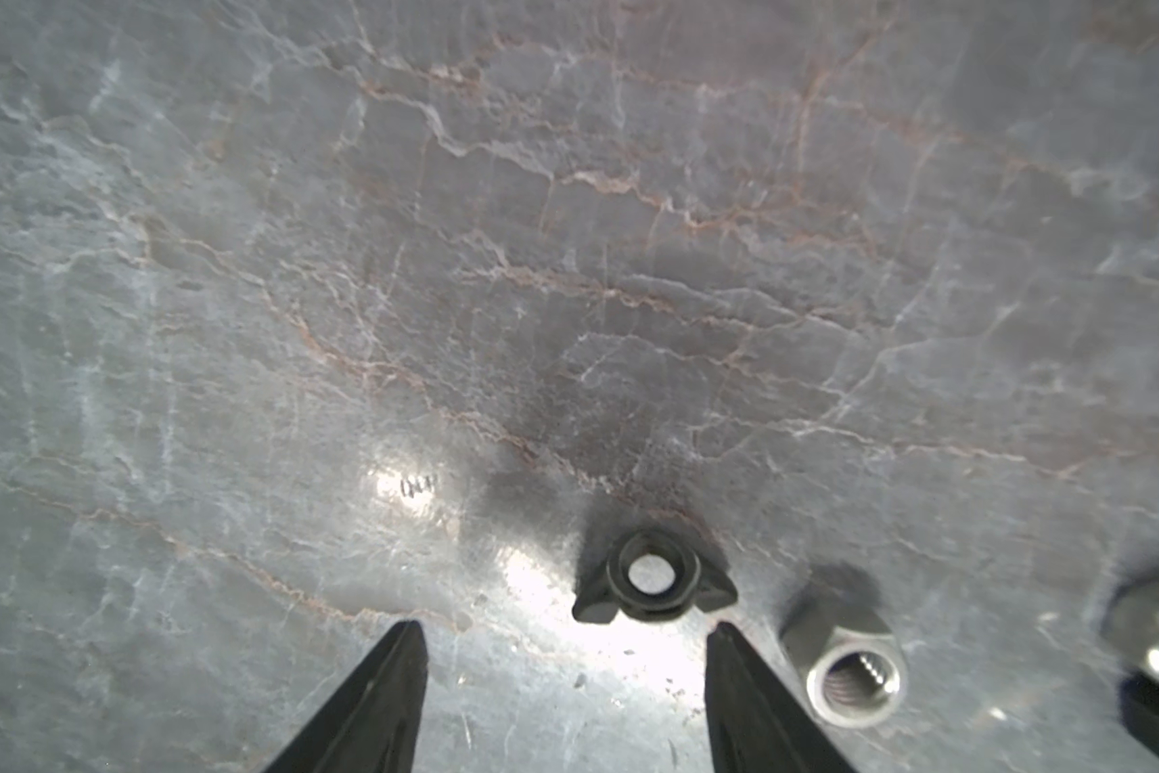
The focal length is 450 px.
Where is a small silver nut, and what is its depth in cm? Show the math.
Location: (842, 647)
Edge pixels: (803, 684), (896, 639)
Size in pixels = √((896 − 803)² + (684 − 639)²) = 103 px
Actual size ≈ 2.3 cm
Depth = focal length × actual size / size in pixels = 450 × 2.3 / 103 = 10.0 cm
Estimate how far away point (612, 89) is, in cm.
9.6
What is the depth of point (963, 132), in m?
0.10
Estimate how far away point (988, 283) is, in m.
0.10
